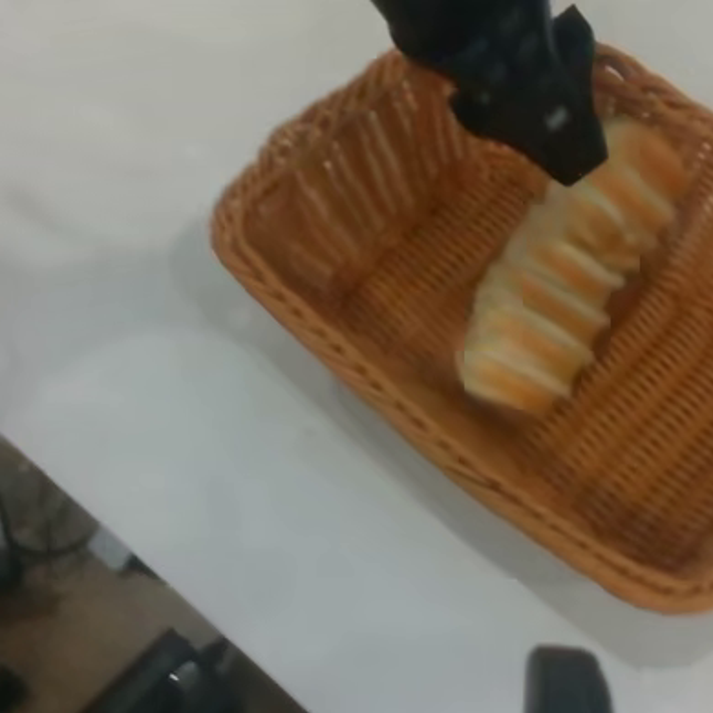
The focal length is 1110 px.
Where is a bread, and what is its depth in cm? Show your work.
Position in the image: (585, 236)
Endpoints: (490, 403), (646, 128)
Apparent span = sqrt((646 - 490)^2 + (403 - 128)^2) = 316 px
Real span: about 14.6 cm
Distance = focal length * real span / apparent span = 1110 * 14.6 / 316 = 51.3 cm
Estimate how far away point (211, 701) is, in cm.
132.0
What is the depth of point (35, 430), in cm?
57.6
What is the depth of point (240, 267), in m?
0.491
